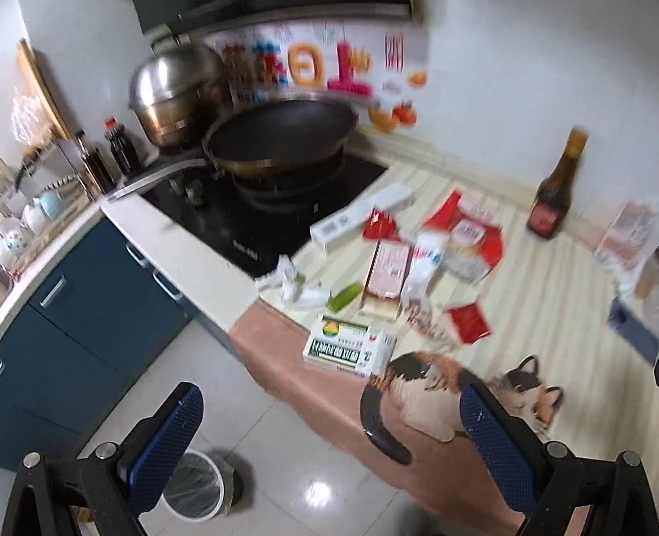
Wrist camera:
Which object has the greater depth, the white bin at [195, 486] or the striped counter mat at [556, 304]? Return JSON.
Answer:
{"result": "white bin"}
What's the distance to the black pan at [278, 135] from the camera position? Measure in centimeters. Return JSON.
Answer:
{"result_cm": 65.2}
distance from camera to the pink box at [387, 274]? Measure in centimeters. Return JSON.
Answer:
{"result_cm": 47.6}
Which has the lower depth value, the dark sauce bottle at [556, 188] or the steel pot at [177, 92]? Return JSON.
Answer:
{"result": "dark sauce bottle"}
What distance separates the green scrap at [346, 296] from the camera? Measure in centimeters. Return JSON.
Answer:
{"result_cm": 47.0}
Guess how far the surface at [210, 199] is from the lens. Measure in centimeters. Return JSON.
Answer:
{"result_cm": 67.4}
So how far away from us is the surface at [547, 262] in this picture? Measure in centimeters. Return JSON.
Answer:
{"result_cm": 48.5}
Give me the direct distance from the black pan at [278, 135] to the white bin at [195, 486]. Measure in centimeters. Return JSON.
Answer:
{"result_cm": 114.7}
